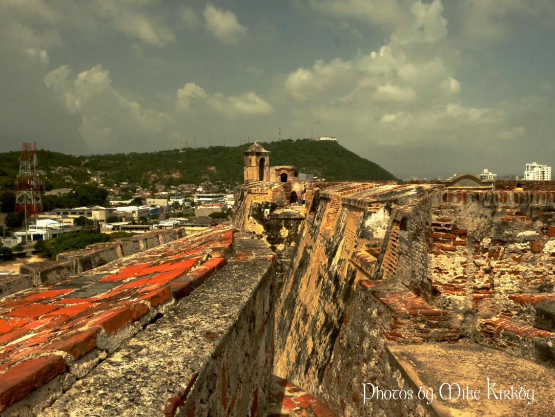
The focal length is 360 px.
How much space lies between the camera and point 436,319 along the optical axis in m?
4.00

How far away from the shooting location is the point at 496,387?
3.15 meters

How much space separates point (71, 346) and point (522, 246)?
14.7 feet

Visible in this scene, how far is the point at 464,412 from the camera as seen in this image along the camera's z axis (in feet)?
9.35

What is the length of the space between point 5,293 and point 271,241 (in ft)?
36.5

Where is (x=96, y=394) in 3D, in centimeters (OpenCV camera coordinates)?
(-68, 70, 133)

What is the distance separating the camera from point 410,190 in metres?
7.29

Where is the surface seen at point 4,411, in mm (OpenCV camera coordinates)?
(-839, 622, 1068)

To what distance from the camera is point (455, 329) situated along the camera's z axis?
158 inches

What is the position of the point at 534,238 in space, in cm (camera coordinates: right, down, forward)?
(290, 34, 410)

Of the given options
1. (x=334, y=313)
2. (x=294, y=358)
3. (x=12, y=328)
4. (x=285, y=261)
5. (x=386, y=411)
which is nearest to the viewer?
(x=12, y=328)

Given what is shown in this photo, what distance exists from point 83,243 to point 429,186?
39.2 m

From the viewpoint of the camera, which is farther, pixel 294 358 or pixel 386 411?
pixel 294 358

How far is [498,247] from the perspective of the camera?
4.10m

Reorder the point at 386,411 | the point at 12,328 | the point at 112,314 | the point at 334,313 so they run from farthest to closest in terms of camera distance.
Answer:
1. the point at 334,313
2. the point at 386,411
3. the point at 12,328
4. the point at 112,314

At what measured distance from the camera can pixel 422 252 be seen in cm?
439

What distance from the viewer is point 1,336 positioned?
192cm

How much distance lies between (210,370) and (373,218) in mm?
5655

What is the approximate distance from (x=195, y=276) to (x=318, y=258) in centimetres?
688

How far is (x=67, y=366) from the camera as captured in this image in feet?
4.48

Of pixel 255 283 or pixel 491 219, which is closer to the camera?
pixel 255 283

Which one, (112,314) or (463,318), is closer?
(112,314)

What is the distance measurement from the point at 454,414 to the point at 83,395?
2.76m
